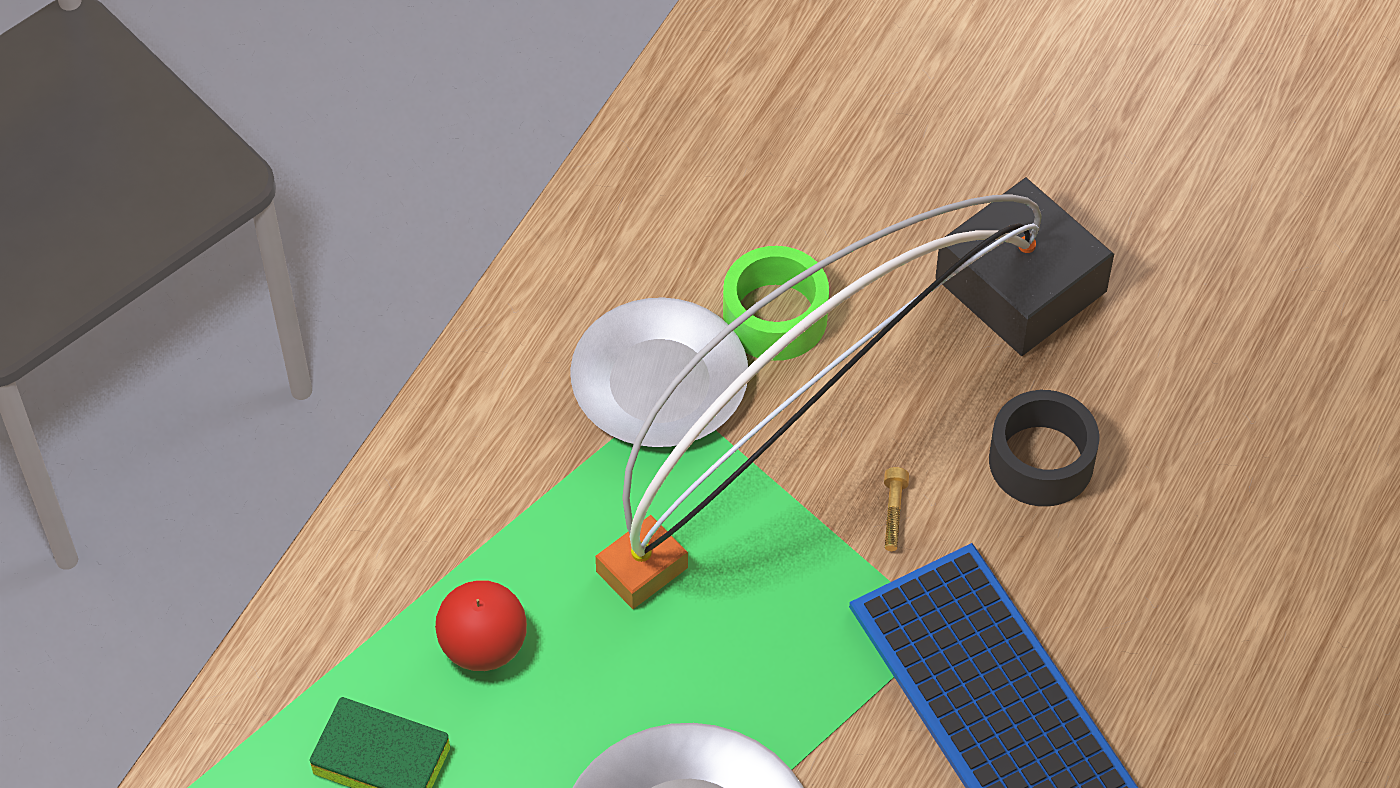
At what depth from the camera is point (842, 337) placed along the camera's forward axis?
290.8 cm

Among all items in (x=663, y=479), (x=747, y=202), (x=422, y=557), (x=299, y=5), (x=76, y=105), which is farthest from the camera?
(x=299, y=5)

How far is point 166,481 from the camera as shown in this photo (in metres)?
3.91

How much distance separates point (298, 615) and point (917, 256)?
65.0cm

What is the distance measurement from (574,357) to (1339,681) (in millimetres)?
770

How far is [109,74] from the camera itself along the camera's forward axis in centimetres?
368.8

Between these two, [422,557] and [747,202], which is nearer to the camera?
[422,557]

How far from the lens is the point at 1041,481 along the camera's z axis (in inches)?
109.01

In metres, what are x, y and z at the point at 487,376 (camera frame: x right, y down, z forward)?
(-0.203, -0.017, 2.885)

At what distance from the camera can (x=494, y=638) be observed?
266.0 centimetres

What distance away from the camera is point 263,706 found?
2.70 meters

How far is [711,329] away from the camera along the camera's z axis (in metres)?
2.89

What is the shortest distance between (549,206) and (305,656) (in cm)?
54.2

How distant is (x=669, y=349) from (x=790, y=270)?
0.14 meters

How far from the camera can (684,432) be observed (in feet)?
9.29

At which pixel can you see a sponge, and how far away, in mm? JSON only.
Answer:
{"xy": [378, 749], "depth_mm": 2643}

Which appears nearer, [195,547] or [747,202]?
[747,202]

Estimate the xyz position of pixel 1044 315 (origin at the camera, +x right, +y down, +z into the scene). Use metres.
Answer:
(0.327, -0.074, 2.860)
